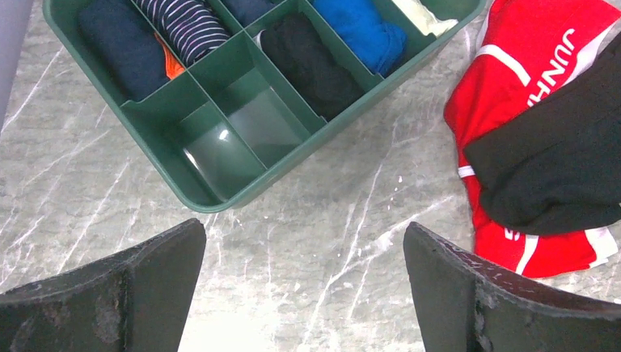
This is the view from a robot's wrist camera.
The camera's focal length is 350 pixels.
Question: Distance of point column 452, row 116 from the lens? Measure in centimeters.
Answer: 34.7 centimeters.

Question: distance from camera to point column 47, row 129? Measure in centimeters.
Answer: 35.5 centimeters.

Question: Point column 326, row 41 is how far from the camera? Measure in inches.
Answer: 12.3 inches.

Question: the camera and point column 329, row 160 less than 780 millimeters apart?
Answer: Yes.

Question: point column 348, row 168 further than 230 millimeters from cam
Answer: Yes.

